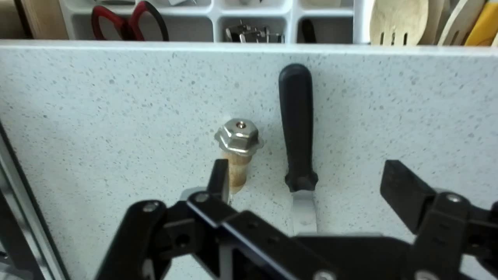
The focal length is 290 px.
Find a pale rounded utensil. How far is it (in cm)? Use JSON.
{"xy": [398, 21], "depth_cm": 31.7}
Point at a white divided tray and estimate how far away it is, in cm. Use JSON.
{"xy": [197, 22], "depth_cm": 35.6}
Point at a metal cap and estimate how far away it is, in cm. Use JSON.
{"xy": [237, 137], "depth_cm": 25.3}
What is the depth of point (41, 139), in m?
0.309
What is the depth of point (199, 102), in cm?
27.7
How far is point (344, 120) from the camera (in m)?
0.277
